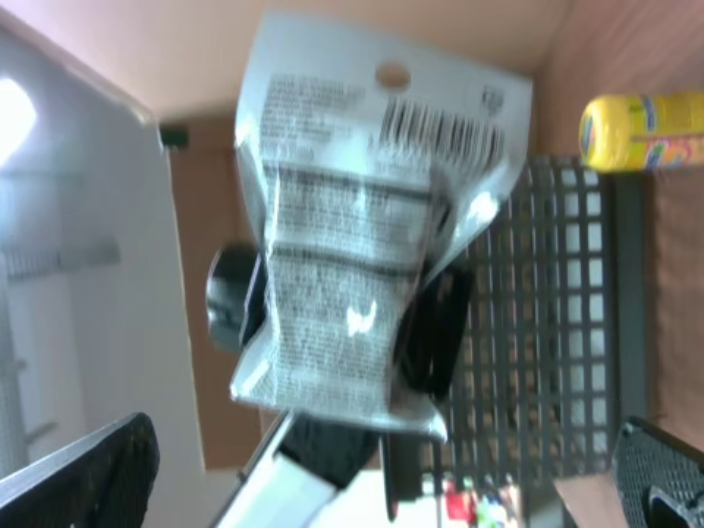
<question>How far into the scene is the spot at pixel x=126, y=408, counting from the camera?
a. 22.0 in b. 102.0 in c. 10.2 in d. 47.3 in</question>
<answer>b</answer>
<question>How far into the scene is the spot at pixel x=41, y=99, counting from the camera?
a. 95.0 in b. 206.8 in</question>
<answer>a</answer>
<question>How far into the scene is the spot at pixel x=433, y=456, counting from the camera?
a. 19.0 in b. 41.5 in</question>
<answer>a</answer>
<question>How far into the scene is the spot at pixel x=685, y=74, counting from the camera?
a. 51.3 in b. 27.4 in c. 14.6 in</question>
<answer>c</answer>
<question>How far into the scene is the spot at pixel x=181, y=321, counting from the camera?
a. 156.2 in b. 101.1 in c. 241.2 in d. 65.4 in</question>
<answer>b</answer>
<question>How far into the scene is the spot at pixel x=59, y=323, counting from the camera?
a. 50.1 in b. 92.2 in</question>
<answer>b</answer>
